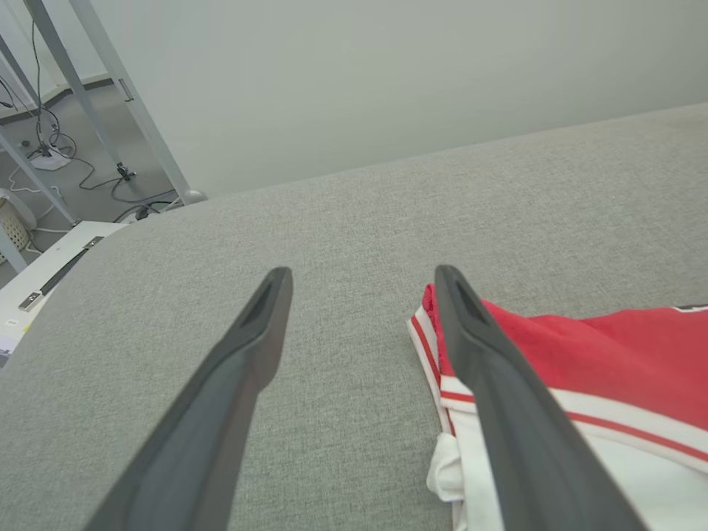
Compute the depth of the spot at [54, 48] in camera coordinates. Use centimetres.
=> About 98.6 cm
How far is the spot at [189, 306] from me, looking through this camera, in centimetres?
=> About 27.1 cm
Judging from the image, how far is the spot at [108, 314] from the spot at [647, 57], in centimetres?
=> About 74.8 cm
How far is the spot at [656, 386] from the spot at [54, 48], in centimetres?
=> About 149.0 cm
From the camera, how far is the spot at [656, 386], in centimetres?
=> About 16.6 cm
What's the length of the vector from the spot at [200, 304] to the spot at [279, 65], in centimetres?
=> About 38.4 cm
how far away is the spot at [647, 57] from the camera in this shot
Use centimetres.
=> About 50.1 cm
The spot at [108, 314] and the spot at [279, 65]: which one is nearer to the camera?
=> The spot at [108, 314]
